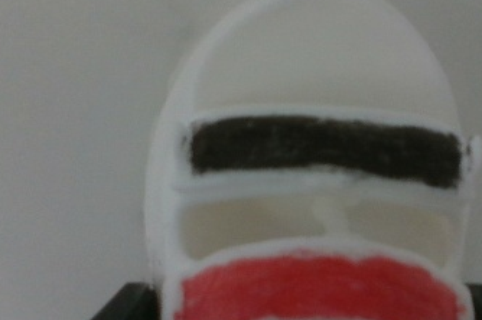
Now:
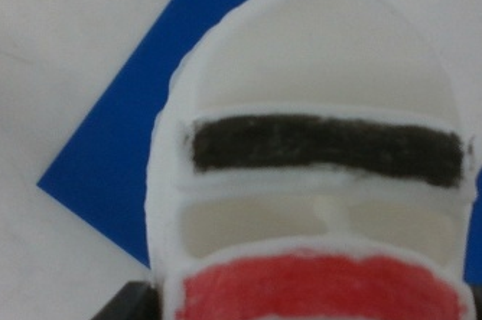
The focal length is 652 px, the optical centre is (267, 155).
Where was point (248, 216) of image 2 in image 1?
moved
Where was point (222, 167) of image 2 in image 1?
moved
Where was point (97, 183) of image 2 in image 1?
out of view
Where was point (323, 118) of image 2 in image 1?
moved
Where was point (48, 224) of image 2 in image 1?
out of view
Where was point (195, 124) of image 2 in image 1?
moved
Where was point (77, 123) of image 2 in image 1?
out of view
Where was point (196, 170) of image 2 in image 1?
moved
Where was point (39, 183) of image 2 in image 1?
out of view
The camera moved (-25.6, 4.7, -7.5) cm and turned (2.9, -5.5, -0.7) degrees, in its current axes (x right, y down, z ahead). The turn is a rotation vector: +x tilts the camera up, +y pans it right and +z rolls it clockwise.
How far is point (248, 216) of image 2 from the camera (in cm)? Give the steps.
In image 1: it moved, so can't triangulate
Estimated depth ≈ 9.9 cm
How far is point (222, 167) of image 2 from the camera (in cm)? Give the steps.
In image 1: it moved, so can't triangulate
Estimated depth ≈ 10.0 cm
